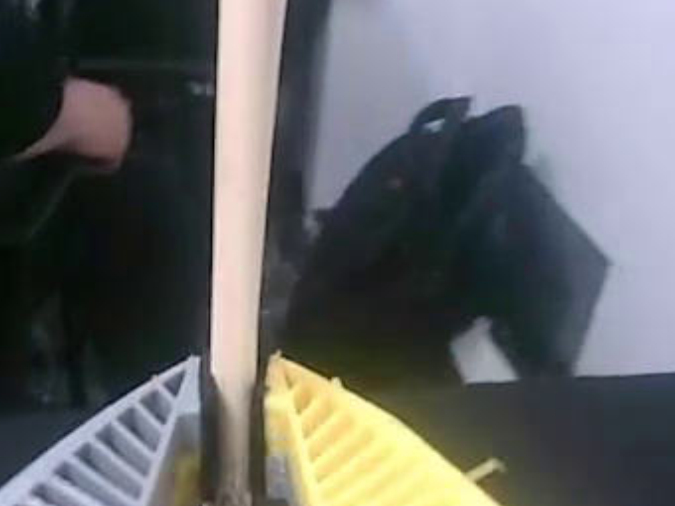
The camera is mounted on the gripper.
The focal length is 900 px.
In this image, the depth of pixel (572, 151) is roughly 107.0 cm.
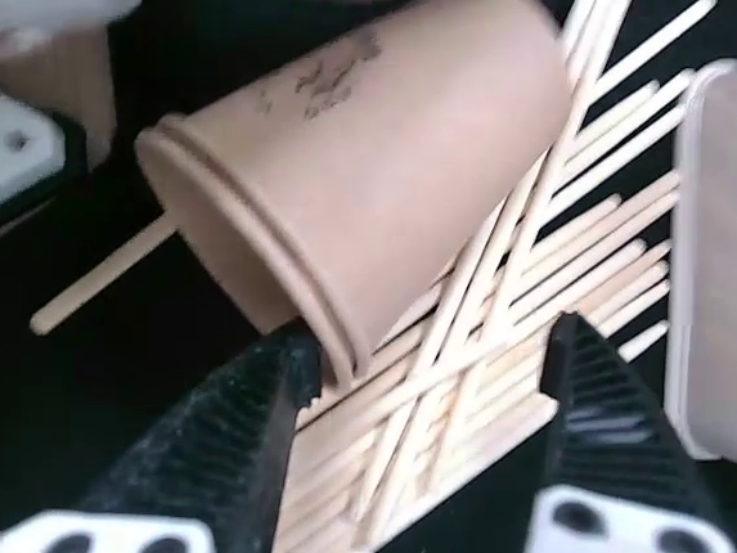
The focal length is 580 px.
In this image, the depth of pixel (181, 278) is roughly 17.2 cm.
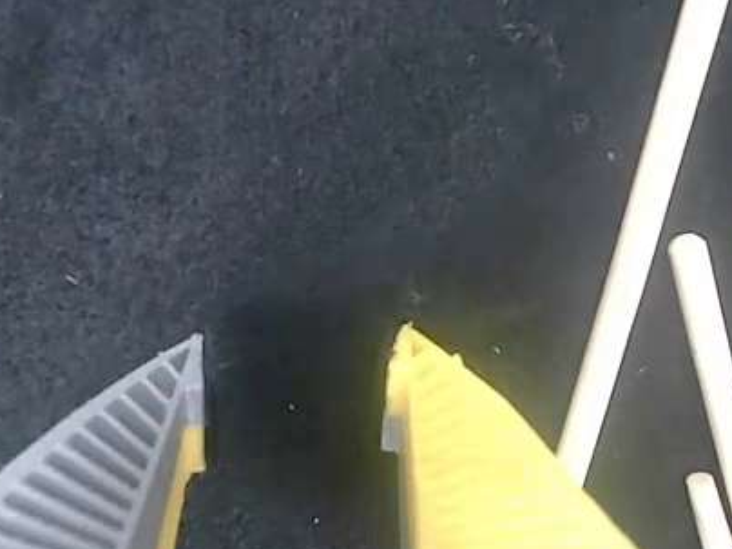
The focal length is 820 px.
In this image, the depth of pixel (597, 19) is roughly 12.6 cm.
